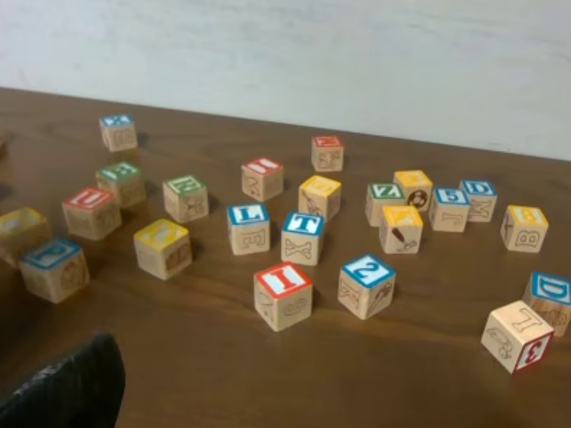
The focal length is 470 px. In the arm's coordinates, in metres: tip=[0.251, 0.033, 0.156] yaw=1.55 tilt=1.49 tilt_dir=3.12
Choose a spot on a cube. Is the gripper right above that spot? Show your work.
Cube: pixel (519, 332)
Spot straight below the gripper: below the image
Gap right in the image ≈ 0.112 m
Gap up in the image ≈ 0.155 m
Image right, in the arm's axes = (cos(yaw), sin(yaw)) = (cos(1.55), sin(1.55)) = (0.021, 1.000)
Image up, in the arm's axes = (-sin(yaw), cos(yaw)) = (-1.000, 0.021)
Move = gap right · image right + gap up · image up = 0.112 · (0.021, 1.000) + 0.155 · (-1.000, 0.021) = (-0.153, 0.115) m
New position = tip + move = (0.251, 0.033) + (-0.153, 0.115) = (0.098, 0.148) m
Distance to move = √((-0.153)² + 0.115²) = 0.191 m
Lined up (within 0.02 m)? 0.191 ≥ 0.02, so no
